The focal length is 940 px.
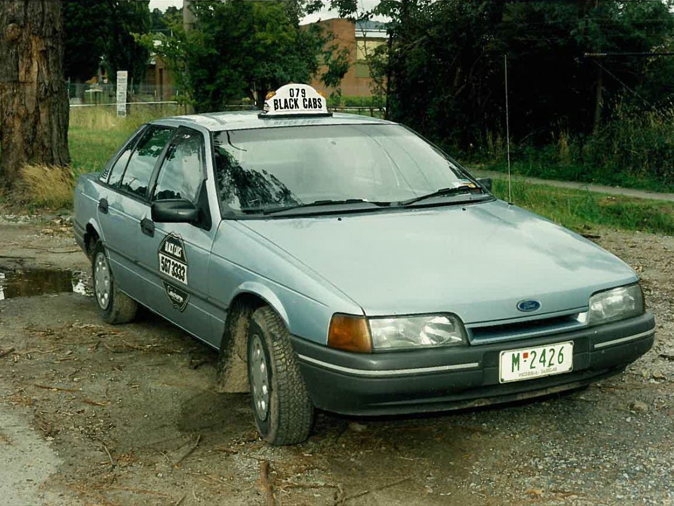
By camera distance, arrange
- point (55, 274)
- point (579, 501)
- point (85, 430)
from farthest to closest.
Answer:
point (55, 274)
point (85, 430)
point (579, 501)

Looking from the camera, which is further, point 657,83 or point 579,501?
point 657,83

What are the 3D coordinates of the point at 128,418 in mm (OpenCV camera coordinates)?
(-1044, 830, 4690)

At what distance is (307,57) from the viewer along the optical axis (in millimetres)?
29843

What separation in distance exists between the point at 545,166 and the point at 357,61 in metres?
8.24

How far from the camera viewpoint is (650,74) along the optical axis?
63.6 ft

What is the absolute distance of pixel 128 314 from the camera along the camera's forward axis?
6471mm

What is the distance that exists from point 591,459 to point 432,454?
2.27 feet

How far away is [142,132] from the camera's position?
21.0ft

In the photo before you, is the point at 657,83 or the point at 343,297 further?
the point at 657,83

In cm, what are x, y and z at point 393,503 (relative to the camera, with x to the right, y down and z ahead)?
(22, 98, 367)

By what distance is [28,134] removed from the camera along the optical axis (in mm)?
12426

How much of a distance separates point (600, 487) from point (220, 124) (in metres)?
2.95

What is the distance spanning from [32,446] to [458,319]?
6.78ft

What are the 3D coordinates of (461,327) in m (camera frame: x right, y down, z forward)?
(0.51, 0.30, 3.79)

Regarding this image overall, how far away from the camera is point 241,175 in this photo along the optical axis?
499 cm

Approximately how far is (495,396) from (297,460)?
91 cm

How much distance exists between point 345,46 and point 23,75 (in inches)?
656

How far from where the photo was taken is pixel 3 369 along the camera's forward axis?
5.54 meters

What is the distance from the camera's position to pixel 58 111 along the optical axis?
12630 millimetres

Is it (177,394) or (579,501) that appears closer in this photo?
(579,501)

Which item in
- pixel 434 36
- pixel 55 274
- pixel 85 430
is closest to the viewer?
pixel 85 430

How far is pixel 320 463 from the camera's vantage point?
4066mm
